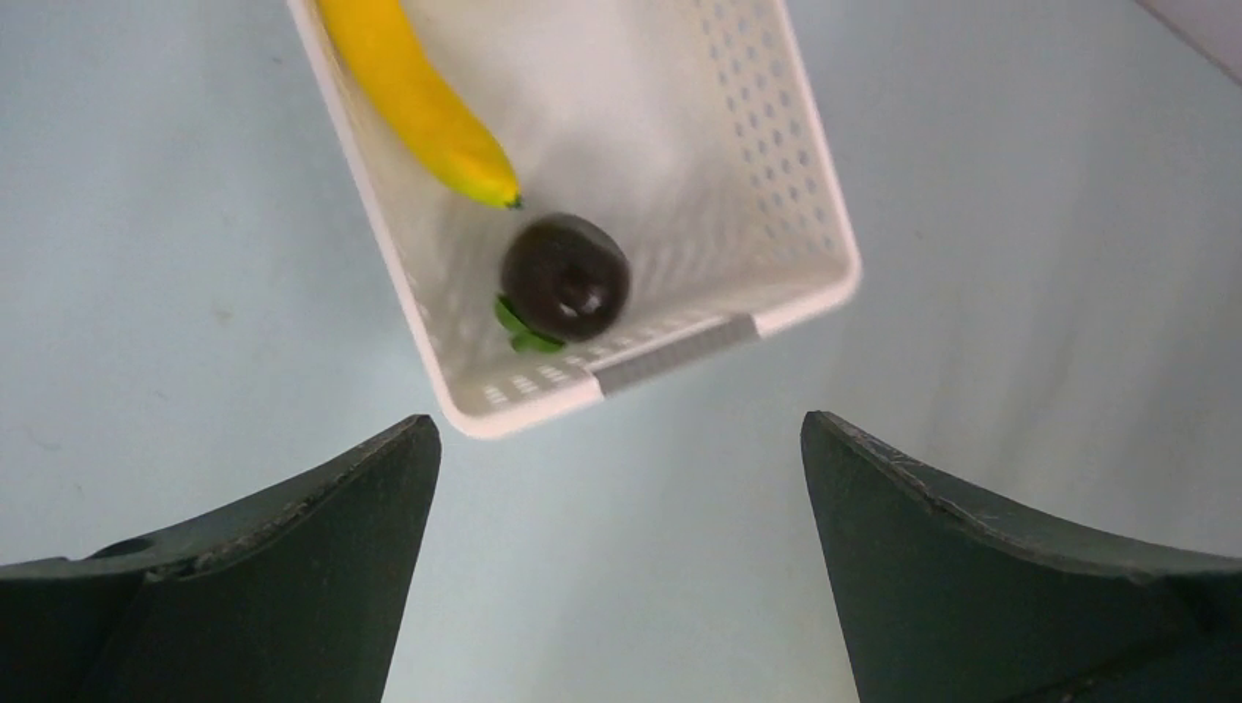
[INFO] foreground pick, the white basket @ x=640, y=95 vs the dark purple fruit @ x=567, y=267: dark purple fruit
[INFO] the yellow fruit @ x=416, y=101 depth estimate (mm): 291
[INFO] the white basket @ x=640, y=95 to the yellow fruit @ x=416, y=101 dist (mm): 130
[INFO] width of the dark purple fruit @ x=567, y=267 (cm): 6.0
